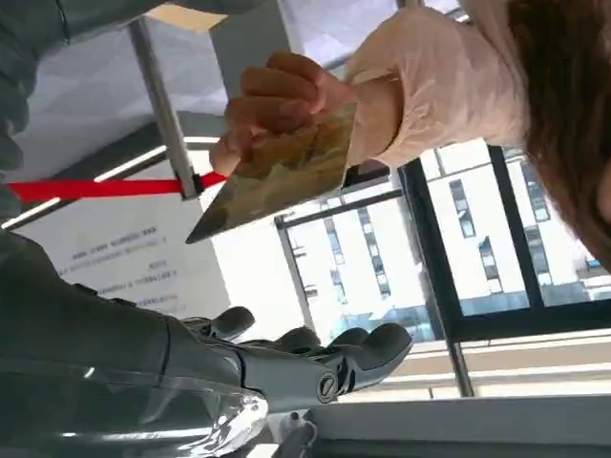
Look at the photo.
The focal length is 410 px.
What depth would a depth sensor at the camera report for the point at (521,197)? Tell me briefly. Approximately 10.9 ft.
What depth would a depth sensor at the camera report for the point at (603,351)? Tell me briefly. Approximately 12.0 ft.
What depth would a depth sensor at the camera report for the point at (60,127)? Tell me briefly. Approximately 9.3 ft.
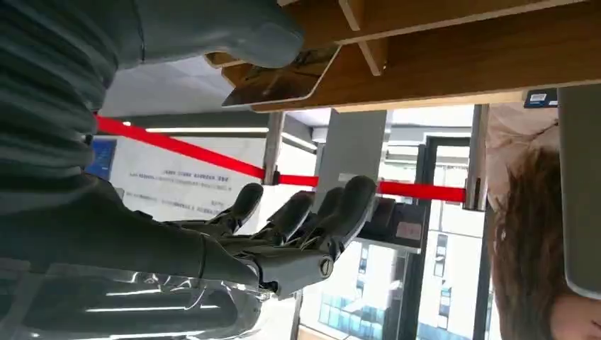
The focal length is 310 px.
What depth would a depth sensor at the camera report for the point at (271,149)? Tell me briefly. Approximately 4.8 ft.
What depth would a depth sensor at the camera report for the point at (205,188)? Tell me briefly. Approximately 12.4 ft.
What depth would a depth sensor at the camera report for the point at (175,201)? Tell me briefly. Approximately 13.1 ft.
